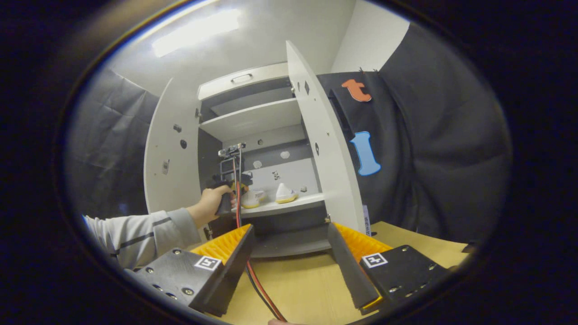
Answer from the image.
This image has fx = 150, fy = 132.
How far is the surface at [204, 240] from me, looking through this camera?
39.2 cm
How far is the surface at [357, 127] from me, looking through this camera?
87.1 cm
How far is the surface at [379, 213] from me, looking through this camera?
79.5 cm
How far is the surface at [380, 76] from me, looking through this camera?
84.5 cm
